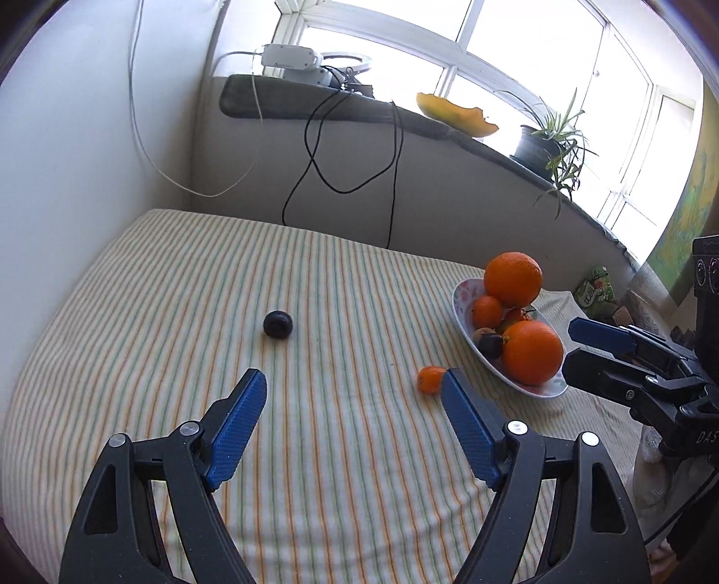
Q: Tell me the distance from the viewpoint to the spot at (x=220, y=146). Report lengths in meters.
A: 0.405 meters.
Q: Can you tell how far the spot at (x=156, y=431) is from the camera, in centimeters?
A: The depth is 12.6 centimeters.
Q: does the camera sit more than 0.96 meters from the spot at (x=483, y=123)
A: no
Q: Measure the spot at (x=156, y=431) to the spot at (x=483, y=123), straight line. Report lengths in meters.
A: About 0.639 meters apart.
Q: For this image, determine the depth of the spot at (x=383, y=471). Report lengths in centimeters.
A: Around 15.5 centimeters.
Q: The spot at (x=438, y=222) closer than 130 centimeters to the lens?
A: yes
